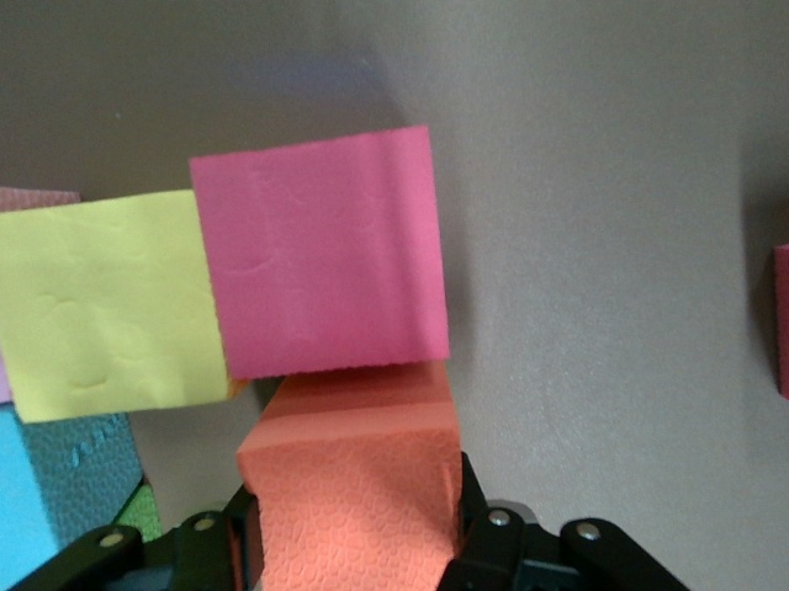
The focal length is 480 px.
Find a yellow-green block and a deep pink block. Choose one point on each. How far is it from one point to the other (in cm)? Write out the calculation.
Yellow-green block: at (111, 326), depth ≈ 12.8 cm
Deep pink block: at (322, 228), depth ≈ 11.9 cm
Offset in the image plane ≈ 6.4 cm
Depth offset = 12.8 − 11.9 = 0.9 cm
Straight-line distance = √(offset in the image plane² + depth offset²) = √(6.4² + 0.9²) = 6.5 cm
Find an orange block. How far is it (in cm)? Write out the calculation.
Pixel: (349, 461)
Edge pixels: (254, 492), (460, 473)
Span in the image = √((460 − 254)² + (492 − 473)²) = 207 px
Physical span ≈ 5.3 cm
Distance = focal length × physical span ÷ span in the image = 480 × 5.3 ÷ 207 = 12.3 cm
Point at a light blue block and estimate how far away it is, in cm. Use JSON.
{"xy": [69, 473], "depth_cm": 15.2}
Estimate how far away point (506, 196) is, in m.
0.175
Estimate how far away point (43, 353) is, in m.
0.129
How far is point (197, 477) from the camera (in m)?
0.203
